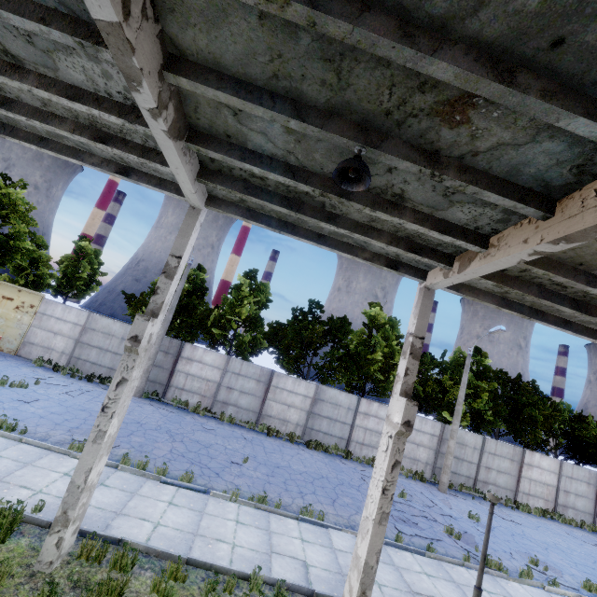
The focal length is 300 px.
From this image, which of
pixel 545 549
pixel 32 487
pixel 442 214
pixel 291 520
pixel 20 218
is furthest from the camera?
pixel 20 218

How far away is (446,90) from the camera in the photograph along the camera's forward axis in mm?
3350

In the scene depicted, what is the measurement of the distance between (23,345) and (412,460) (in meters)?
25.5

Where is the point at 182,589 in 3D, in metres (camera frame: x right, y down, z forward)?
(-2.32, 5.80, 5.96)

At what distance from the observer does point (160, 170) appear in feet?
22.1

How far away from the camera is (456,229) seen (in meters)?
5.45

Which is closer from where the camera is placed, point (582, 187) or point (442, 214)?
point (582, 187)

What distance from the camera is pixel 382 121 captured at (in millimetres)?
3953

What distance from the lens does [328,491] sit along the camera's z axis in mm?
12891

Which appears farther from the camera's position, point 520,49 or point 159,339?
point 159,339

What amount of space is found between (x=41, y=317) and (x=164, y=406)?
378 inches

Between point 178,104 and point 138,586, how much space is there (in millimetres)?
8629

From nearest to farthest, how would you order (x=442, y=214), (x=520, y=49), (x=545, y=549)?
1. (x=520, y=49)
2. (x=442, y=214)
3. (x=545, y=549)

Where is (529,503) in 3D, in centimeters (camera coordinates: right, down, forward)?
(1565, 1388, 2023)

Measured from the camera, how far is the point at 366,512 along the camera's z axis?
21.8 feet

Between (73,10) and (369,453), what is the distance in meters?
22.2

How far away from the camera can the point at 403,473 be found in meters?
18.7

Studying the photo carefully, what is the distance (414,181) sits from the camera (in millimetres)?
4785

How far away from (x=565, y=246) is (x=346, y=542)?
33.1 feet

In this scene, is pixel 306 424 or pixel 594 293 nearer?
pixel 594 293

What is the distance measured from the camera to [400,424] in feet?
21.1

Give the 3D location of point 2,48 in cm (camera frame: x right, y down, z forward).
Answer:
(-467, -395, 470)

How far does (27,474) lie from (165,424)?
6876mm
